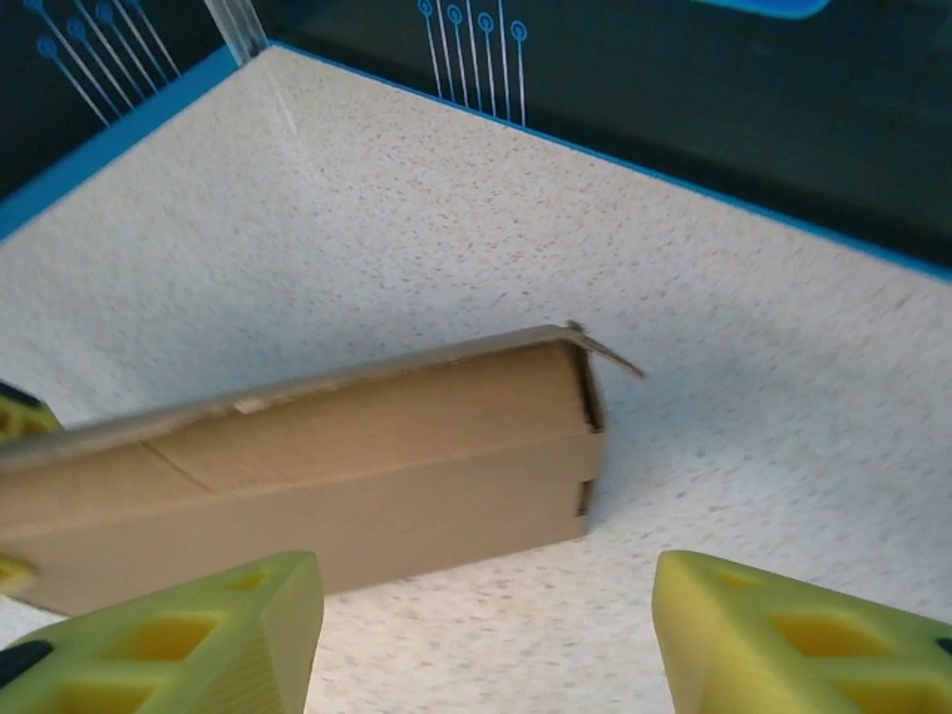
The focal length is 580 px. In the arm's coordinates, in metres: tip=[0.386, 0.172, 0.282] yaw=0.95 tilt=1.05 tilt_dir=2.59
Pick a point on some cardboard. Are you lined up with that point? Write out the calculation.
Cardboard: at (444, 457)
Where the gripper would land if it went straight down: (539, 698)
Offset right in the image ~ -0.028 m
Offset up in the image ~ 0.072 m
Image right, in the arm's axes = (cos(yaw), sin(yaw)) = (cos(0.95), sin(0.95)) = (0.582, 0.813)
Image up, in the arm's axes = (-sin(yaw), cos(yaw)) = (-0.813, 0.582)
Move = offset right * image right + offset up * image up = -0.028 * (0.582, 0.813) + 0.072 * (-0.813, 0.582) = (-0.075, 0.019) m
Goal = tip + move = (0.386, 0.172) + (-0.075, 0.019) = (0.311, 0.191) m
Distance to move = sqrt((-0.075)**2 + 0.019**2) = 0.077 m
Lined up (within 0.02 m)? 0.077 >= 0.02, so no
